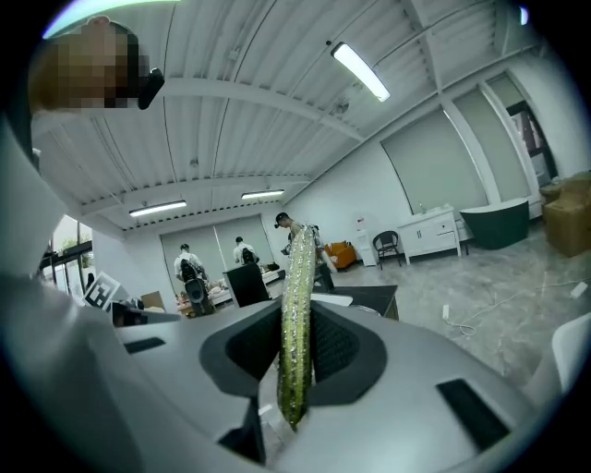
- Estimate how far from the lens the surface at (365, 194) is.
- Roughly 317.3 centimetres from the viewpoint.
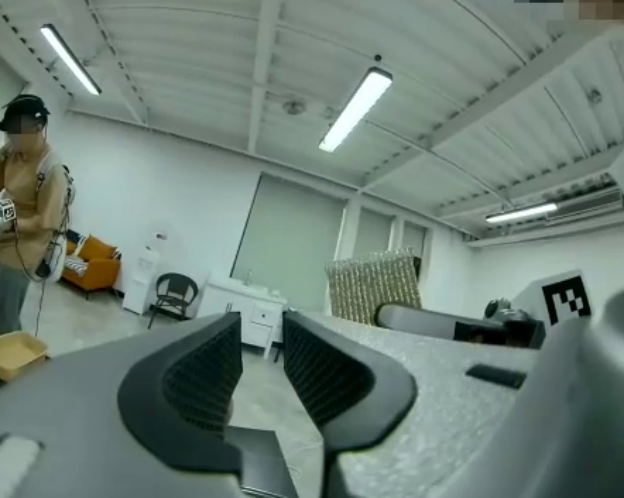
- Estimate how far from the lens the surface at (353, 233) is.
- Roughly 375.3 centimetres from the viewpoint.
